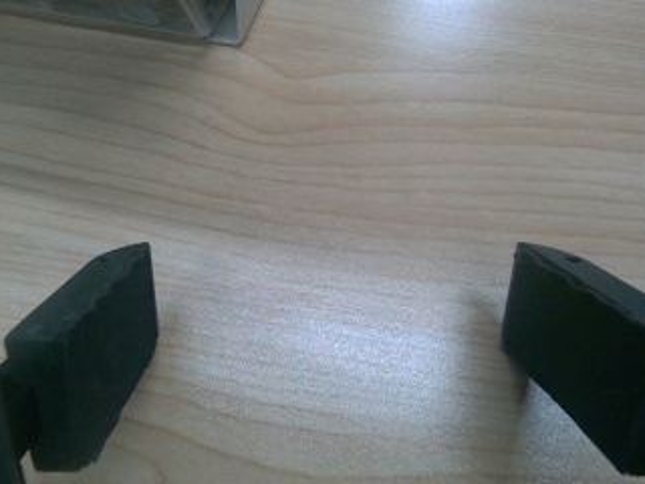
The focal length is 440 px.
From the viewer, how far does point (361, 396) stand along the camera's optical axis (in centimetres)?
9.7

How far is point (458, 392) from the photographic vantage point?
99 mm

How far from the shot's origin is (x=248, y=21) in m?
0.149

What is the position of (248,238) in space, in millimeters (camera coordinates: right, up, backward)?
(-19, 1, -114)

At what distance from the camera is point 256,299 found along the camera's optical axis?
106mm

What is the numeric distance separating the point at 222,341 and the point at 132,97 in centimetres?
8.5

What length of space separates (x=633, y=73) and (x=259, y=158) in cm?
12.7

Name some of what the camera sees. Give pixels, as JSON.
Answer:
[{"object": "organizer", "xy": [170, 19]}]

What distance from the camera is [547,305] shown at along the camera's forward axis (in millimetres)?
80

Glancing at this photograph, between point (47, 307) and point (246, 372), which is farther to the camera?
point (246, 372)

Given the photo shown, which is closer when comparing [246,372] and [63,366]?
[63,366]

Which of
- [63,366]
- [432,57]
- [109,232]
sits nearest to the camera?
[63,366]

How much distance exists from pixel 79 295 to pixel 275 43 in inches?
4.55

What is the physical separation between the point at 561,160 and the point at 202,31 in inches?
4.64

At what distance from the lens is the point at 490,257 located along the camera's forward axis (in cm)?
11.6

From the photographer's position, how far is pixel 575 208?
12.4cm

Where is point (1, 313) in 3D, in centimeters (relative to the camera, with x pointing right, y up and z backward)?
(-7.7, -1.7, -10.0)

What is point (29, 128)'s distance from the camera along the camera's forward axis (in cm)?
12.7
